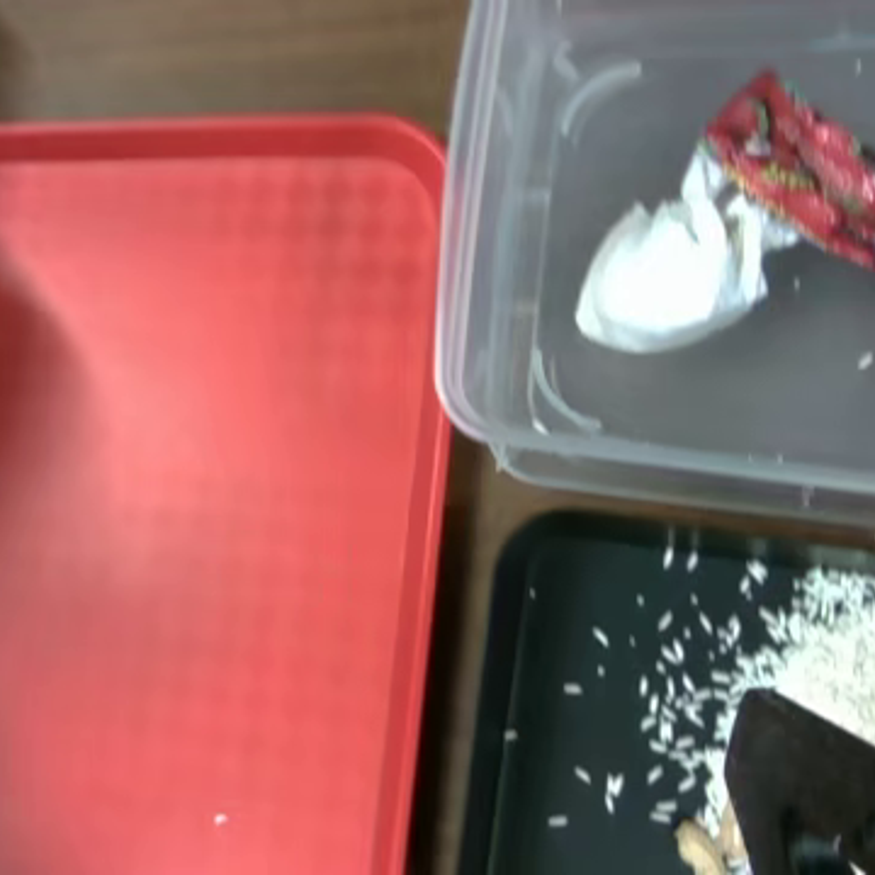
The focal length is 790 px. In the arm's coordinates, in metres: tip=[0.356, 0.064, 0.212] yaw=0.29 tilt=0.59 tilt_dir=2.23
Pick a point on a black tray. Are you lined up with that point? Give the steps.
Black tray: at (582, 560)
Spot straight below the gripper: (483, 587)
Gap right in the image ≈ 0.038 m
Gap up in the image ≈ 0.011 m
Image right, in the arm's axes = (cos(yaw), sin(yaw)) = (cos(0.29), sin(0.29)) = (0.958, 0.286)
Image up, in the arm's axes = (-sin(yaw), cos(yaw)) = (-0.286, 0.958)
Move = gap right × image right + gap up × image up = 0.038 × (0.958, 0.286) + 0.011 × (-0.286, 0.958) = (0.033, 0.021) m
New position = tip + move = (0.356, 0.064) + (0.033, 0.021) = (0.389, 0.085) m
Distance to move = √(0.033² + 0.021²) = 0.039 m
Lined up (within 0.02 m)? 0.039 ≥ 0.02, so no
